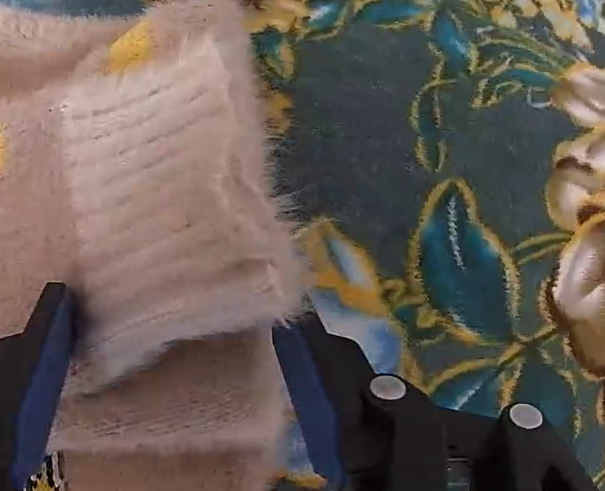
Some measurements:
**Is the spot at pixel x=517, y=380 more than 7 centimeters from where the picture was taken?
A) Yes
B) No**
A

**How far back is the spot at pixel x=423, y=243 relative to the spot at pixel x=119, y=293, as seen by the camera?
A) 6 centimeters
B) 4 centimeters**
A

**What distance separates the spot at pixel x=447, y=139 from the camera?
A) 11 centimeters
B) 32 centimeters
C) 6 centimeters
D) 18 centimeters**
D

**What depth does the camera see the spot at pixel x=95, y=381 at?
A) 7 centimeters
B) 12 centimeters**
B

